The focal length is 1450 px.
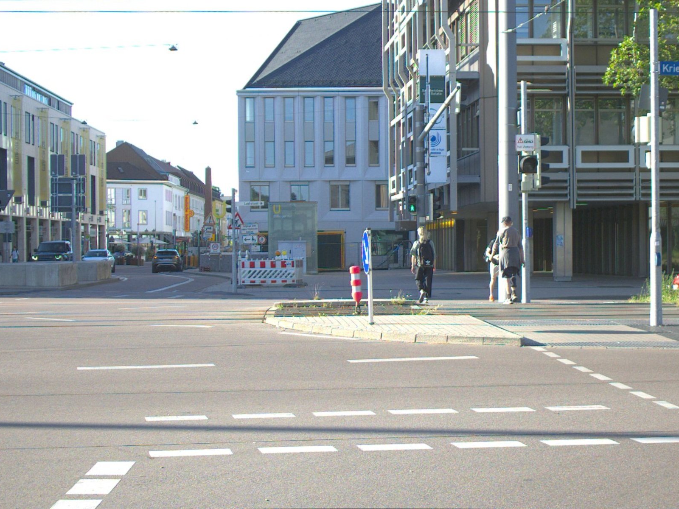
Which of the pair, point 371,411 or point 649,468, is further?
point 371,411

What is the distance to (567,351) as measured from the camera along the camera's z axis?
56.2 feet

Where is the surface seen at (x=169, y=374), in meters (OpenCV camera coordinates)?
(-1.74, 1.22, 14.97)

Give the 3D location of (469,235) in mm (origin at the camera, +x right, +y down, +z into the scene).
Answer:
(7044, -1036, 78999)

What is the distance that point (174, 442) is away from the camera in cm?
1052

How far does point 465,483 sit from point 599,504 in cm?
88

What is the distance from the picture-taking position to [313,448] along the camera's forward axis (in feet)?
33.2

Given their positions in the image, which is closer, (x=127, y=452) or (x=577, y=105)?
(x=127, y=452)

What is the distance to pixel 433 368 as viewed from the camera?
1546 cm

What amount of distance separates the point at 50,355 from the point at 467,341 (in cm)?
516

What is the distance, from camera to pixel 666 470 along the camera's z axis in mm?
9390

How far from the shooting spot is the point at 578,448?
10.3 m

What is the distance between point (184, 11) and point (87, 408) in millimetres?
15253

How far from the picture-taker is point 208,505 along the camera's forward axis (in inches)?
318

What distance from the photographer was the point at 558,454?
394 inches

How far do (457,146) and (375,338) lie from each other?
37487mm

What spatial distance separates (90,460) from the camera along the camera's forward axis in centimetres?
959

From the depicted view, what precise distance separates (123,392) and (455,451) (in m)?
4.55

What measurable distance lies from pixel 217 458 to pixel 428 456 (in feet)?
4.67

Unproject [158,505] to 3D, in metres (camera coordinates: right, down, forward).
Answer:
(-1.01, 1.39, 8.12)

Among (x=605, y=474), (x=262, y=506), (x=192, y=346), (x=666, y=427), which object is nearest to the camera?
(x=262, y=506)

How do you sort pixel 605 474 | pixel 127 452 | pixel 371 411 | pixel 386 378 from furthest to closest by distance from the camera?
pixel 386 378 > pixel 371 411 > pixel 127 452 > pixel 605 474

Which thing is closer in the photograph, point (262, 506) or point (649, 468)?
point (262, 506)
